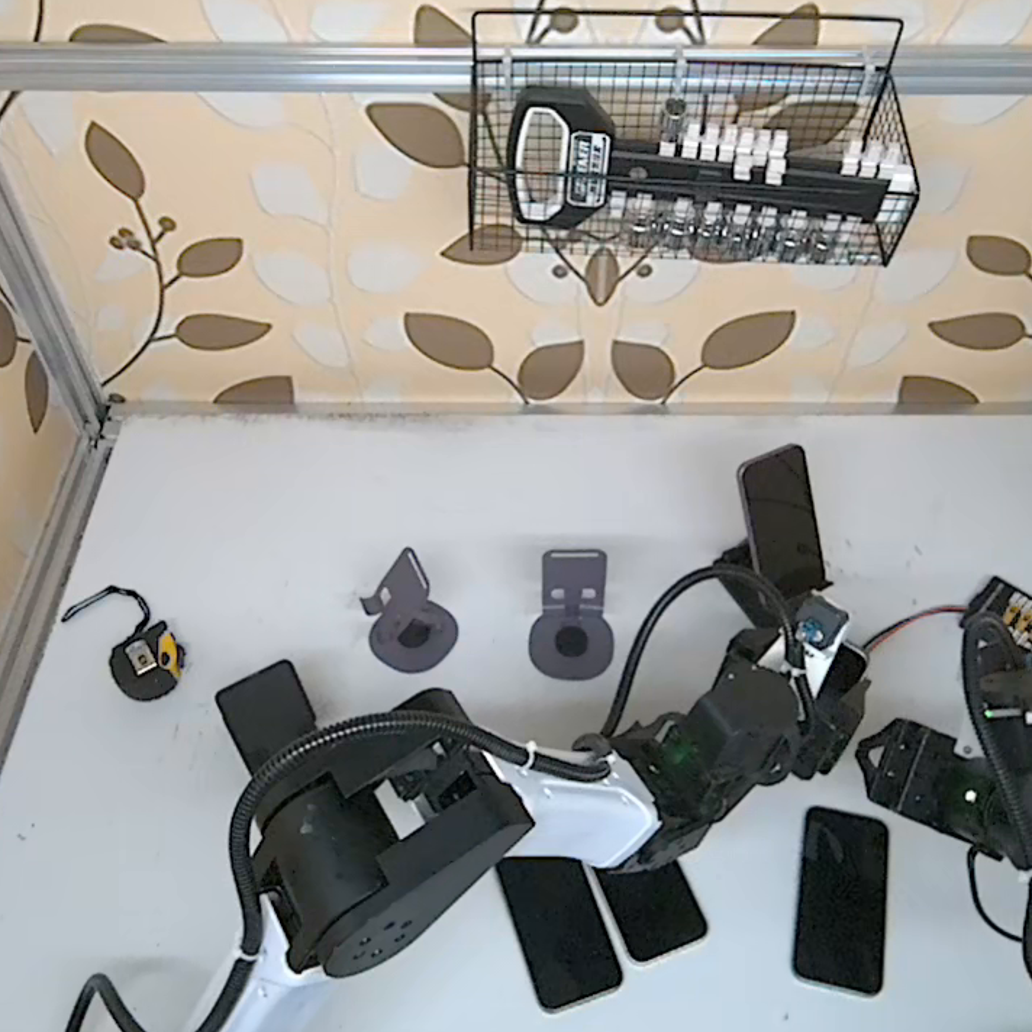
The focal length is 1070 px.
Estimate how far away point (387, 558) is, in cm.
98.4
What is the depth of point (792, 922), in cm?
86.0
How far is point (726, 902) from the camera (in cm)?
86.9
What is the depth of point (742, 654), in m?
0.84
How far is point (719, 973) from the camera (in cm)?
83.8
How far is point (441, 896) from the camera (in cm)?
52.5
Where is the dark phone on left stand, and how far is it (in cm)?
(551, 899), 86.7 cm
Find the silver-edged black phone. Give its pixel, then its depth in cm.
(657, 910), 85.5 cm
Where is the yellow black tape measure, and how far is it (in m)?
(158, 657), 0.988 m
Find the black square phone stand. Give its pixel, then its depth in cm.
(267, 709), 88.1 cm
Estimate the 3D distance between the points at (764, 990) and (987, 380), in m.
0.75
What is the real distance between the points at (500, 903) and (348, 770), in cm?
37.5
